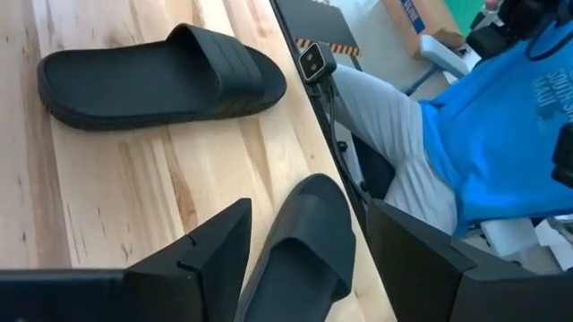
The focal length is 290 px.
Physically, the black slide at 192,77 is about twenty-five centimetres in length.
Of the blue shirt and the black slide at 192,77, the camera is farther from the blue shirt.
